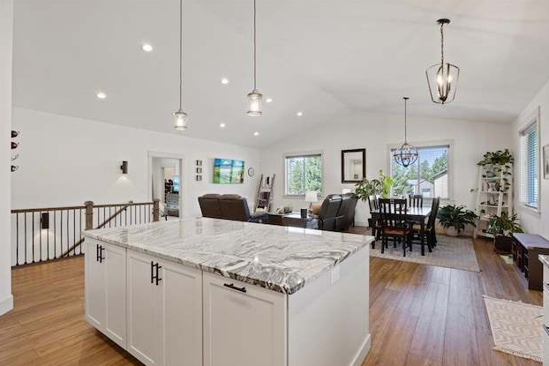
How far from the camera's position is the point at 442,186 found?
7.21 m

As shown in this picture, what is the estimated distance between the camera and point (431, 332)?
2.40 meters

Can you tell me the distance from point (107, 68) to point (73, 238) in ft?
11.0

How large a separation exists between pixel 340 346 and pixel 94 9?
175 inches

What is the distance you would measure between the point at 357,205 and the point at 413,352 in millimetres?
6369

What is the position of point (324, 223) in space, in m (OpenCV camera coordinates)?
(1.11, 0.91, 6.05)

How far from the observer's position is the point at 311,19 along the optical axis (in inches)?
122

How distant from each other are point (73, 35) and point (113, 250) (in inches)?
131

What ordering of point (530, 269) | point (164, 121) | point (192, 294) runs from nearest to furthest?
point (192, 294), point (530, 269), point (164, 121)

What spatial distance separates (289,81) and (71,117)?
4.48 metres

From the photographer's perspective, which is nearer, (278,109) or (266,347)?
(266,347)

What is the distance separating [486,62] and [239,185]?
754cm

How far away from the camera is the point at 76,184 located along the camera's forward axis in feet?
18.0

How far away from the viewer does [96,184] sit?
19.0 feet

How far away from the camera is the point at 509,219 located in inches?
216

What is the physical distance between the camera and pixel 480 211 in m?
6.42

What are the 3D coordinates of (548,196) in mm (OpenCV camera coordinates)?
(3666, 178, 3599)

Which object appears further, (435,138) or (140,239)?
(435,138)

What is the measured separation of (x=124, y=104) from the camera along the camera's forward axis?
5.49m

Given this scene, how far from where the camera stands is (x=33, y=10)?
328 cm

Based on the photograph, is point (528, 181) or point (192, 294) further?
point (528, 181)

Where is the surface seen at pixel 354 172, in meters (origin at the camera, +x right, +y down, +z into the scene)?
(2.52, -0.33, 8.55)

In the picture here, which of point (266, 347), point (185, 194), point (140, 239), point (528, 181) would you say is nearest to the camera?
point (266, 347)
